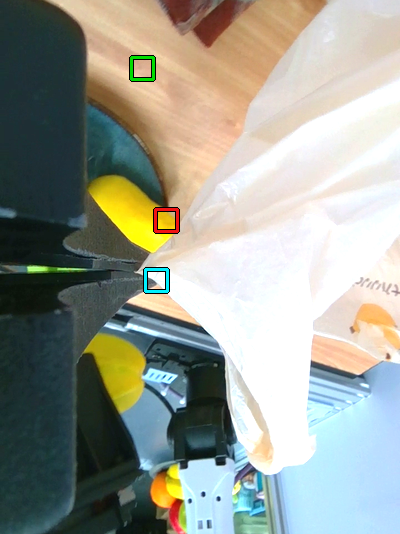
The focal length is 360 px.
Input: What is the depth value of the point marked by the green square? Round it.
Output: 11 inches.
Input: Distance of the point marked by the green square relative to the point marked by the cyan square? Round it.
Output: 8 inches.
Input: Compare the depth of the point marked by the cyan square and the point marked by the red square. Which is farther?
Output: The point marked by the red square.
